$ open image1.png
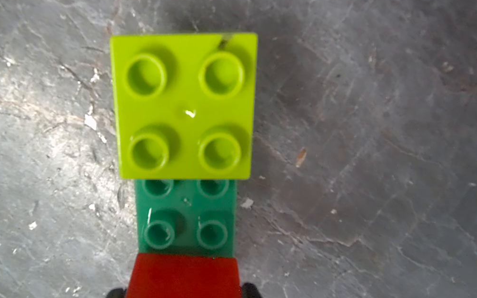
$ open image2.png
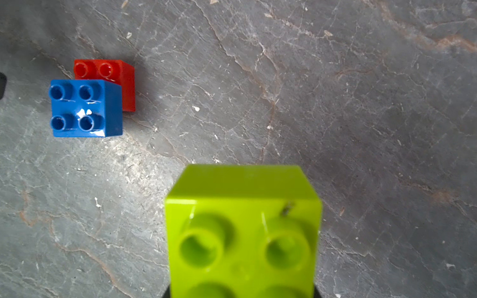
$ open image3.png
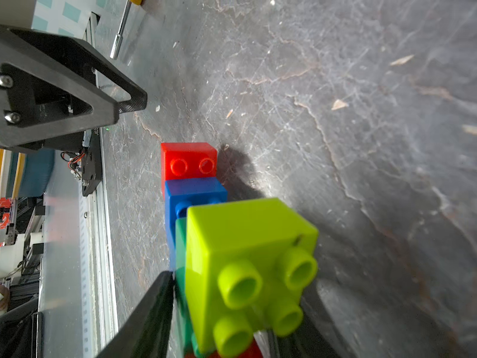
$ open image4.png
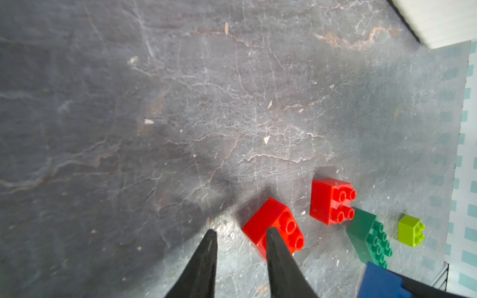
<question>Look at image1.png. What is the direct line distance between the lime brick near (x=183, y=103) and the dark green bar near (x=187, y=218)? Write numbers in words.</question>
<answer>three centimetres</answer>
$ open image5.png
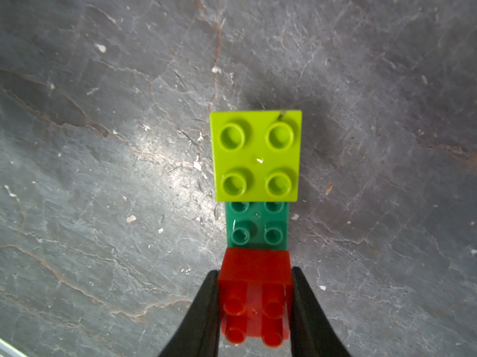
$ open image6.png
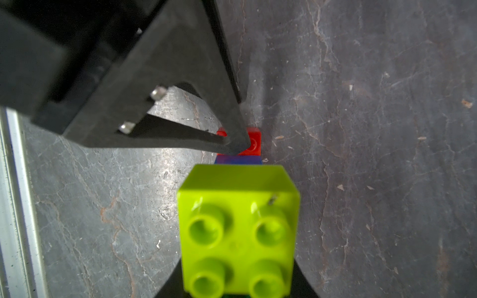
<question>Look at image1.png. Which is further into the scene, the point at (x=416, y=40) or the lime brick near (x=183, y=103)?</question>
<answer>the point at (x=416, y=40)</answer>
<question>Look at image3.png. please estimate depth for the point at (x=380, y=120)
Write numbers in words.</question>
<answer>nine centimetres</answer>
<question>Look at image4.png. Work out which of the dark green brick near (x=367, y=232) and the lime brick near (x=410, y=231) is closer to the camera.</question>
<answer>the dark green brick</answer>
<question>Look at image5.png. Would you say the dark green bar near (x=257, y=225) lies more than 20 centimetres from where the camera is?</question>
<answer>no</answer>
